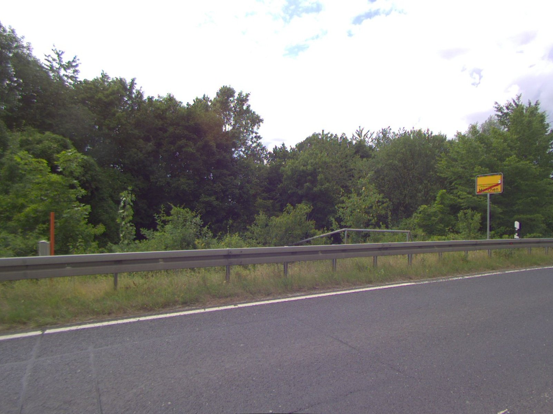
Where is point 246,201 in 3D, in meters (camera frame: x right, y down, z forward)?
(-2.62, -0.42, 29.32)

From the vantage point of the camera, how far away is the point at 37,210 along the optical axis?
9678 millimetres

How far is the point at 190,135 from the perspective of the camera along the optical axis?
26452 mm

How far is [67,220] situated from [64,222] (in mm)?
194

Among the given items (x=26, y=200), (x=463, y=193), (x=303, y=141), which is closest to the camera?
(x=26, y=200)

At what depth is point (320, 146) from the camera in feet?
99.0

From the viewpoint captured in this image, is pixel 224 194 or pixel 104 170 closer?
pixel 104 170

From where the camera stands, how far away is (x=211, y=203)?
999 inches

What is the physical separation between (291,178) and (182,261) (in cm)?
2228

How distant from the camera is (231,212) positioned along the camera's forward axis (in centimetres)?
3258

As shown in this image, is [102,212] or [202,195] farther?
[202,195]

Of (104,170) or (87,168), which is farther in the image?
(104,170)

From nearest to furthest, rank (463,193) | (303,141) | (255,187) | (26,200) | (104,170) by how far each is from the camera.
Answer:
(26,200) < (463,193) < (104,170) < (255,187) < (303,141)

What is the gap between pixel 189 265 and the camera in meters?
5.91

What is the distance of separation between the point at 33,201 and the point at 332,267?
914 cm

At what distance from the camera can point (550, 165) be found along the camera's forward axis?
18.5 metres

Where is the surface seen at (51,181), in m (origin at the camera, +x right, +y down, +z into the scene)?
(-6.40, -0.68, 9.72)

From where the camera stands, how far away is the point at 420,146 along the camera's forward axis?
26.6 m

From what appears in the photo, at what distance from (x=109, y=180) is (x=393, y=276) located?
20785mm

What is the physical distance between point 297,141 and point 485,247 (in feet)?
88.9

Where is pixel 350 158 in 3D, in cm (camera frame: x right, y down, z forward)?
(663, -415, 3037)

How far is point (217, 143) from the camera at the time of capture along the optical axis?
2821 centimetres

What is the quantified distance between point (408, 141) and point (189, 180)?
15.8 meters
